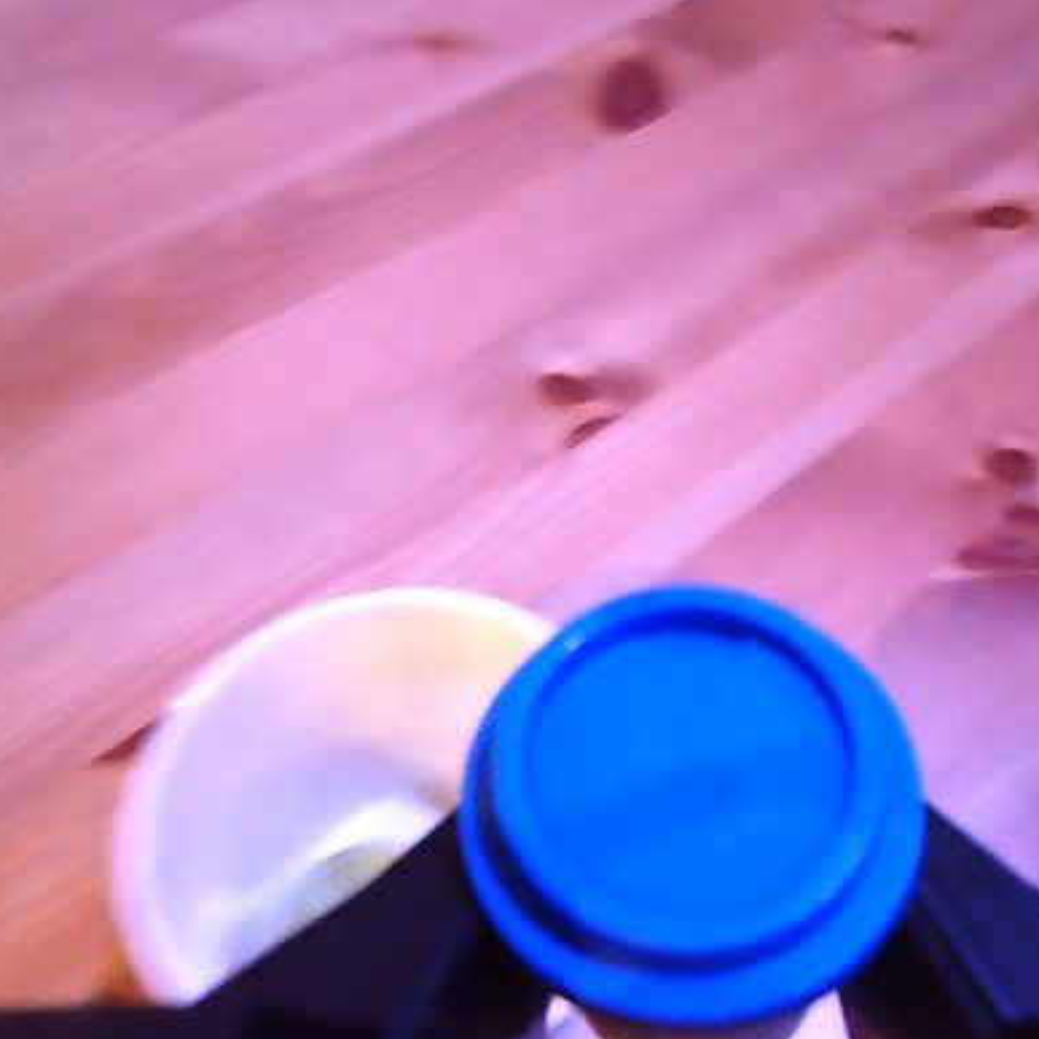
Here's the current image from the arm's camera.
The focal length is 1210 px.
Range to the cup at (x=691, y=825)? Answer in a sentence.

It's 0.093 m away.

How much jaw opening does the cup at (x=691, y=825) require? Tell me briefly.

0.035 m, roughly.

